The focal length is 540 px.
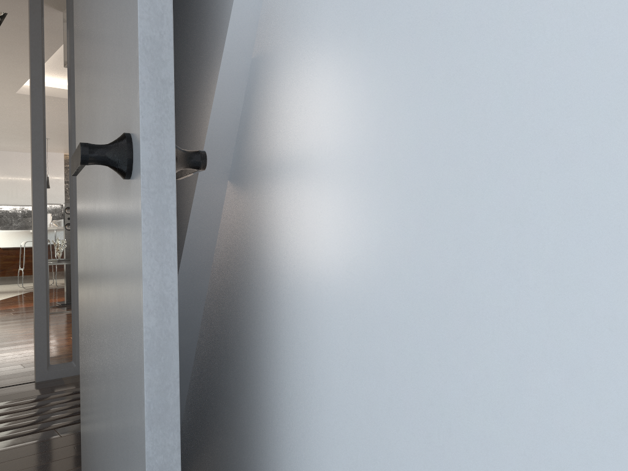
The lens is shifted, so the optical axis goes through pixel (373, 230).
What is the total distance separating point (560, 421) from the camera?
1.14ft

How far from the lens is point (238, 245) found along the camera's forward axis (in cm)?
89

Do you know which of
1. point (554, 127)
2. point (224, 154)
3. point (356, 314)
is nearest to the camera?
point (554, 127)

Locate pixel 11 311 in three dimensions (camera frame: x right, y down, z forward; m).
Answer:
(-4.24, 0.95, 6.33)

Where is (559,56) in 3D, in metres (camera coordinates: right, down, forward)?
(0.12, -0.11, 0.35)

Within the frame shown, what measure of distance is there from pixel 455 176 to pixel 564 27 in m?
0.14

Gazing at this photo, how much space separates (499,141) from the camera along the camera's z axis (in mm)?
390

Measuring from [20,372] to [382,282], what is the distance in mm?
3789

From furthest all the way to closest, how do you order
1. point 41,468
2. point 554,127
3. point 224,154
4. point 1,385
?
point 1,385 > point 41,468 > point 224,154 > point 554,127

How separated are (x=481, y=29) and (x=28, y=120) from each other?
346 inches

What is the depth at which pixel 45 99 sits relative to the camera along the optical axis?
327 centimetres

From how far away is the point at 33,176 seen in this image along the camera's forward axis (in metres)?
3.21

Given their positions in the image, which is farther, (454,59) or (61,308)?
(61,308)

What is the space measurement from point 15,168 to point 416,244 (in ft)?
39.5

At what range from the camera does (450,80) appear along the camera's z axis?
1.43ft

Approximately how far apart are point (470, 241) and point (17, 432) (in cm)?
271

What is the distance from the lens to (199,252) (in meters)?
0.98

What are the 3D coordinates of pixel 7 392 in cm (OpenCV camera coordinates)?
(-204, 90, 301)

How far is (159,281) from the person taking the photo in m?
0.65

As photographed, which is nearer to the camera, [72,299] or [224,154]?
[224,154]

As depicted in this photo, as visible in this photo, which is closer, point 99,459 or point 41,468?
point 99,459

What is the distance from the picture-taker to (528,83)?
37 cm

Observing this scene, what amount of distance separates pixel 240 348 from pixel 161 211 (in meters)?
0.33
